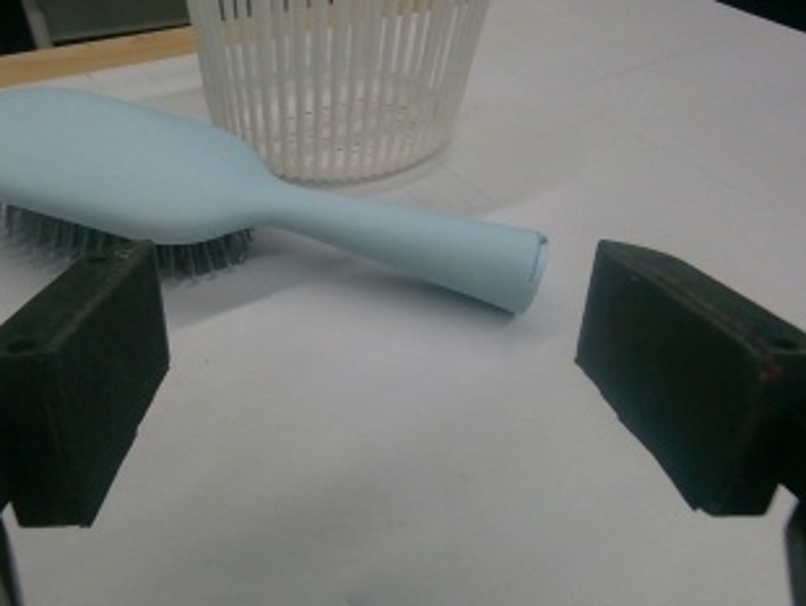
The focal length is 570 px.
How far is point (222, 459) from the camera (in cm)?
16.5
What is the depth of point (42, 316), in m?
0.076
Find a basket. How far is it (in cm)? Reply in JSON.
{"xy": [341, 79], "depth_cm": 22.7}
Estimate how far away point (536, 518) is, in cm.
15.8
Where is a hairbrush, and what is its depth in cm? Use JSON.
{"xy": [183, 183], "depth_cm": 19.9}
